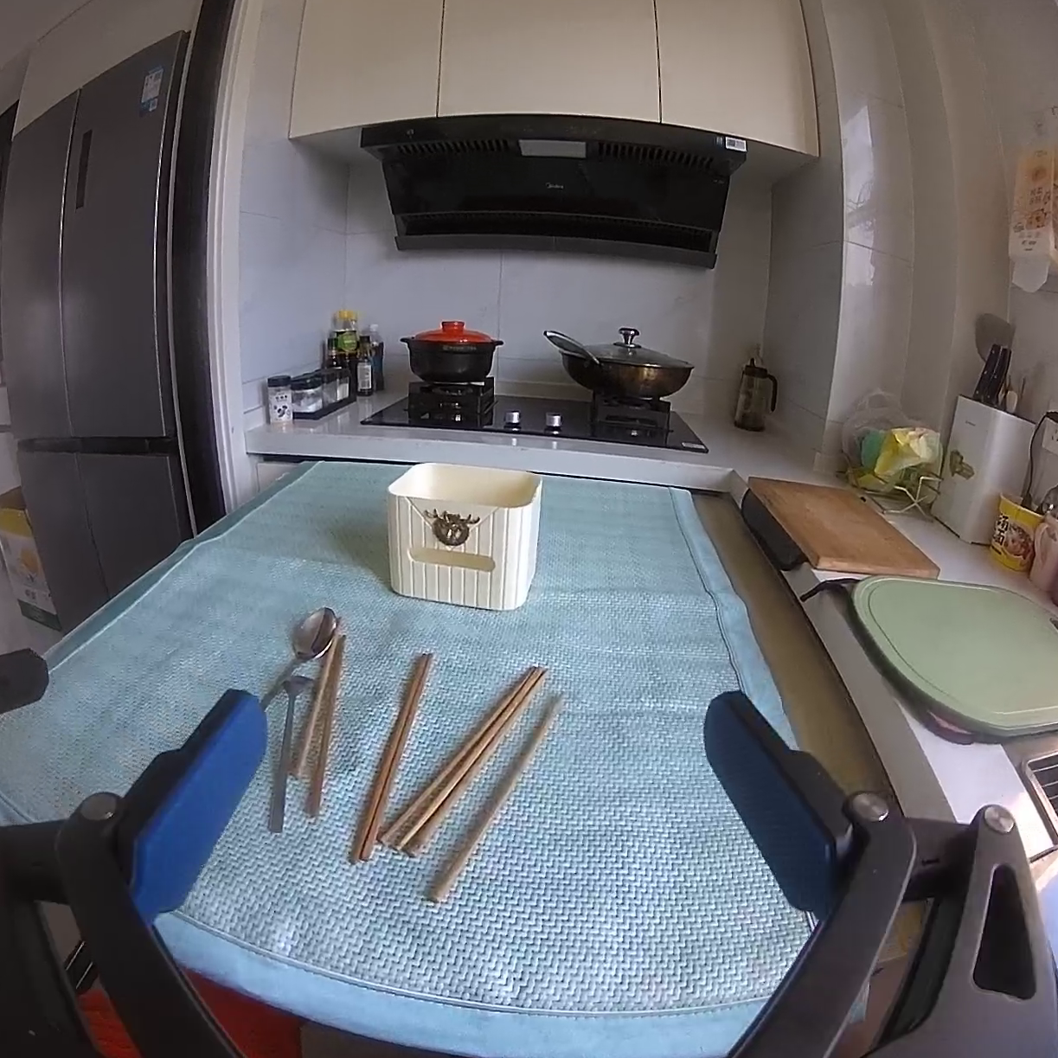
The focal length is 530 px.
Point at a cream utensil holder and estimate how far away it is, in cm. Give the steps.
Position in the image: (464, 528)
Edge pixels: (388, 530), (536, 542)
Size in the image = √((536 - 388)² + (542 - 530)²) = 148 px
Real size ≈ 16.1 cm
Distance from the camera = focal length · real size / size in the image = 530 · 16.1 / 148 = 57.7 cm
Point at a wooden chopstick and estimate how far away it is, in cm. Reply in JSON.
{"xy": [450, 875], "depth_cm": 29.1}
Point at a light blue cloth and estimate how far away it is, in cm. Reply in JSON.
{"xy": [618, 919], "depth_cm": 26.0}
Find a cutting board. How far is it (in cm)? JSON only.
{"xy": [830, 524], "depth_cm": 63.7}
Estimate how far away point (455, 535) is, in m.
0.56
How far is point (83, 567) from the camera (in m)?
1.31
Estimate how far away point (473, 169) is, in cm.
110.6
